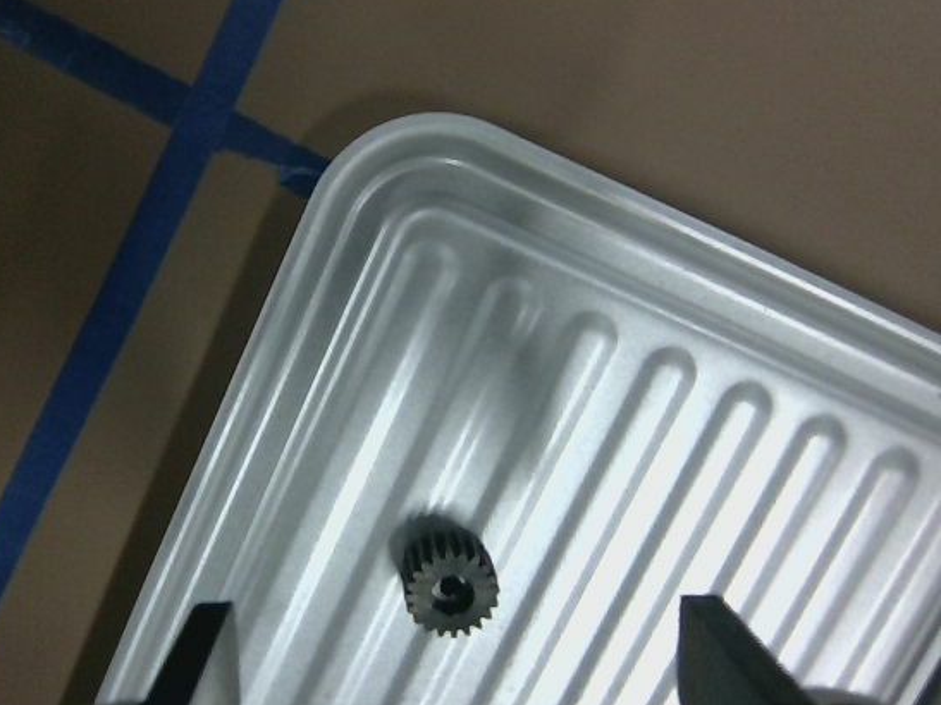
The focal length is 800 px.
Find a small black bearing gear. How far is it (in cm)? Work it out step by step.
Location: (449, 576)
Opposite edges: (443, 530), (457, 631)
Apparent size = sqrt((457 - 443)^2 + (631 - 530)^2) = 102 px
True size: about 2.2 cm
Distance = focal length * true size / apparent size = 800 * 2.2 / 102 = 17.3 cm
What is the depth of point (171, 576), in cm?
18.7
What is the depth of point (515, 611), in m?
0.193
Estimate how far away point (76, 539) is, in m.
0.189
